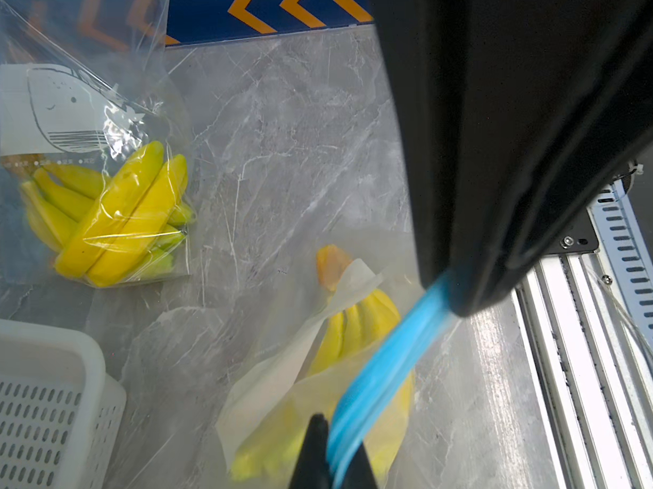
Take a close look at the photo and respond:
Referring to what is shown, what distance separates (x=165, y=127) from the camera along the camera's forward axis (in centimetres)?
37.2

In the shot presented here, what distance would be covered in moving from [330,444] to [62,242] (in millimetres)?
378

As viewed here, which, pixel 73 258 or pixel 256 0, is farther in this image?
pixel 256 0

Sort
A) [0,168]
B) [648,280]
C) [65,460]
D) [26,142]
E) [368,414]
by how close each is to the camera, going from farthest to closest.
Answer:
[0,168], [648,280], [26,142], [65,460], [368,414]

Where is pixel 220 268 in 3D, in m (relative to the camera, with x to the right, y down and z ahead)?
(-0.119, 0.025, 0.407)

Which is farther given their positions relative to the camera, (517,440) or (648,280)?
(648,280)

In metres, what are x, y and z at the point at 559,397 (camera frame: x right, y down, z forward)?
(0.218, 0.134, 0.335)

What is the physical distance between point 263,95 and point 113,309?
0.310 metres

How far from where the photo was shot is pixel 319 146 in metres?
0.452

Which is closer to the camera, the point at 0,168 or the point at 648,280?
the point at 648,280

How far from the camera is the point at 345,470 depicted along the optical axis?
0.077 metres

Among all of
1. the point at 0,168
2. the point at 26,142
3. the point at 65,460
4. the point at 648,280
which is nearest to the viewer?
the point at 65,460

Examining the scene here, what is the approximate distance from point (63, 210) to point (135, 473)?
244 mm

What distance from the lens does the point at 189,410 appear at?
0.359 metres

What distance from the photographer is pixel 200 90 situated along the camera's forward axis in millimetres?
503

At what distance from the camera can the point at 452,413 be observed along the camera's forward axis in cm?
33.8

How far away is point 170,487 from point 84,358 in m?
0.145

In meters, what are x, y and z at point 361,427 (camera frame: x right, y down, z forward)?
(0.008, 0.039, 0.084)

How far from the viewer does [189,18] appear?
0.565 metres

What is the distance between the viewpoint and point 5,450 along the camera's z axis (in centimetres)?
35.8

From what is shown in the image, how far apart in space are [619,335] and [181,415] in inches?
17.10

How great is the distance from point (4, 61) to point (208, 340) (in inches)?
11.91

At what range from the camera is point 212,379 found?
36.7cm
